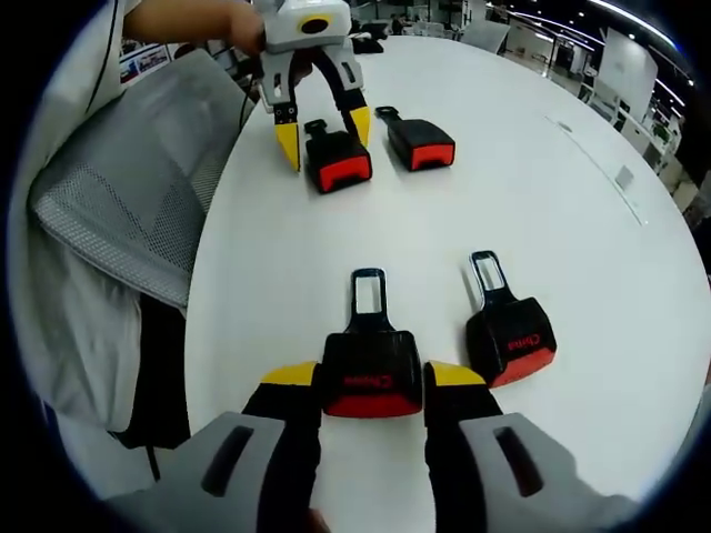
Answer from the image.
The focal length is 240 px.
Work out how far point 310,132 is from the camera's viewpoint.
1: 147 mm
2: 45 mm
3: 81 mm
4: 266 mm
4
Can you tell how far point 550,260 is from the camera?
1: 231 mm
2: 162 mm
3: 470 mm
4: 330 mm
2
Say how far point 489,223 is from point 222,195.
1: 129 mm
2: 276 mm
2
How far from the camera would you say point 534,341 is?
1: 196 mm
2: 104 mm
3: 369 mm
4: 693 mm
2
